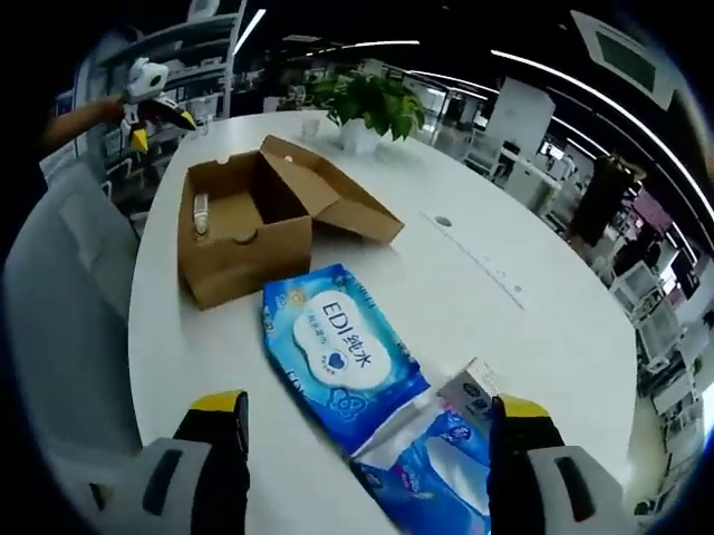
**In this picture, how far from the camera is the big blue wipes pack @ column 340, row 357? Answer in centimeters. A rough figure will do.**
It's about 21 cm away.

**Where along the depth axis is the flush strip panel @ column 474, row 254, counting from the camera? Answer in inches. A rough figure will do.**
17 in, roughly.

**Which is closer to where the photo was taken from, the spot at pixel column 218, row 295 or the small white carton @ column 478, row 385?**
That would be the small white carton @ column 478, row 385.

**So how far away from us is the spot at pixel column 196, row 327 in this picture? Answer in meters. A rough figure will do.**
0.22 m.

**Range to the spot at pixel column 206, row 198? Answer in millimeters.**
About 345 mm.

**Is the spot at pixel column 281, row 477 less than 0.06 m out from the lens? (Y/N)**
N

